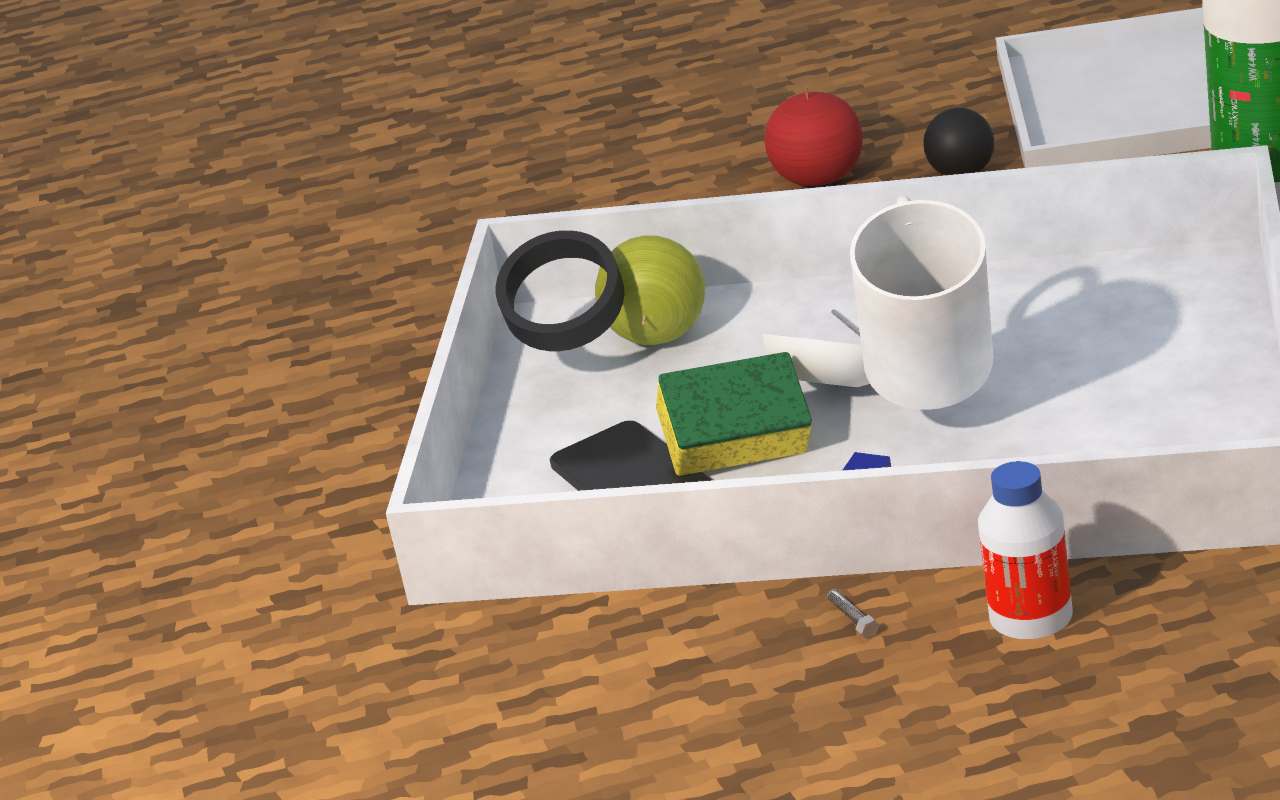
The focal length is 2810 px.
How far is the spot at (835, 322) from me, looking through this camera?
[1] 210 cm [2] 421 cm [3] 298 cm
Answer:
1
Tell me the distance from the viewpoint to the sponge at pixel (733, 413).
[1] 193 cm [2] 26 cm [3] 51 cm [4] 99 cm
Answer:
1
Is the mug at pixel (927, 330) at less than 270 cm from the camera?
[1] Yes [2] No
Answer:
1
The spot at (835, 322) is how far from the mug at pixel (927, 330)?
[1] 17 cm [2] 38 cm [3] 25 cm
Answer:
3
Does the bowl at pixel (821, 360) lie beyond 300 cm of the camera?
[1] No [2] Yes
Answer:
1
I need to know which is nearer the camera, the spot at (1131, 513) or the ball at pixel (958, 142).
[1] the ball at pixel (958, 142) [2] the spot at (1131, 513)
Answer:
2
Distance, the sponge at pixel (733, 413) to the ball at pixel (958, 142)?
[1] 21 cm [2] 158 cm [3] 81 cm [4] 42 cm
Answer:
4
